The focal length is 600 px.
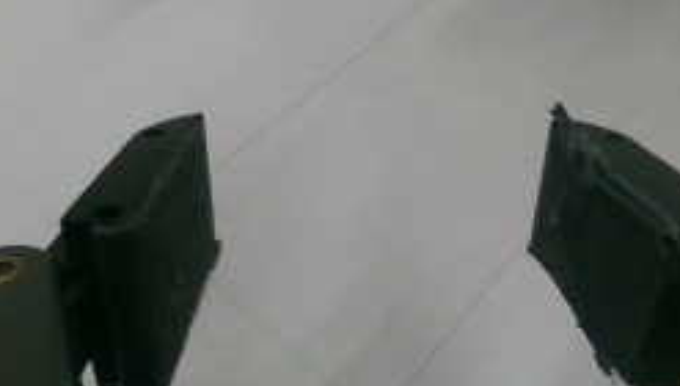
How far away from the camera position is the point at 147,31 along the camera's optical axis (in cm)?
24.0

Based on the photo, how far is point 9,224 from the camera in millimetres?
187

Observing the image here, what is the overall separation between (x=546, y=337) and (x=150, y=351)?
11.6cm

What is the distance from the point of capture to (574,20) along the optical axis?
24.0 cm

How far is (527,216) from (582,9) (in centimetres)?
10.7

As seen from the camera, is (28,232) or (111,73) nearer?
(28,232)

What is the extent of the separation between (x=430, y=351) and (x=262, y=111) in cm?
10.3

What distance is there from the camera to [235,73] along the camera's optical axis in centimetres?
22.5

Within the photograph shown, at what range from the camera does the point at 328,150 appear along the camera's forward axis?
0.203 meters

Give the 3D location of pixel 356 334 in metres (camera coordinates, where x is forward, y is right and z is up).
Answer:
(0.164, 0.005, -0.039)

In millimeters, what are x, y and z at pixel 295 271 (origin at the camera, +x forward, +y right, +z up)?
(176, -13, -23)

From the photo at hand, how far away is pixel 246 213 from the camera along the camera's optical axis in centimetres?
18.8

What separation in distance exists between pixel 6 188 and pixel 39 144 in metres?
0.020

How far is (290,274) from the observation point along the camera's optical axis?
0.576ft

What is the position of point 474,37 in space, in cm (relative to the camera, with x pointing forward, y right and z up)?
(23.5, 5.2, 6.0)

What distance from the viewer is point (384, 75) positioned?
223 millimetres

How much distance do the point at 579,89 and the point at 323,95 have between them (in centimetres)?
9.3

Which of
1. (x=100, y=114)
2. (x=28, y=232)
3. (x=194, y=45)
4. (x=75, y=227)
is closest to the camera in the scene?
(x=75, y=227)

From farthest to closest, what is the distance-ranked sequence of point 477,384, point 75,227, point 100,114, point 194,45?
point 194,45 → point 100,114 → point 477,384 → point 75,227

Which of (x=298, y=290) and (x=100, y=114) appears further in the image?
(x=100, y=114)

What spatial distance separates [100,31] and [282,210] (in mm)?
117

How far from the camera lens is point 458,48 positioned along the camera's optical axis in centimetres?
23.2

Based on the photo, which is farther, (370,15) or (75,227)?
(370,15)
